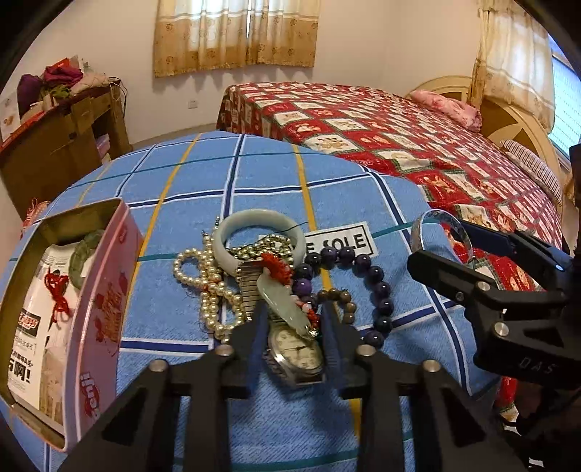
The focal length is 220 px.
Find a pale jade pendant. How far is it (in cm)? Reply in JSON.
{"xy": [277, 295], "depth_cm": 12.1}
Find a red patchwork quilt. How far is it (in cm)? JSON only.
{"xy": [378, 130], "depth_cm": 43.9}
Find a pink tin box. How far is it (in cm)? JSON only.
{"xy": [104, 287], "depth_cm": 10.8}
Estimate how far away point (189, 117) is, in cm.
165.8
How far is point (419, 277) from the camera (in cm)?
11.0
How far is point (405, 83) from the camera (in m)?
1.670
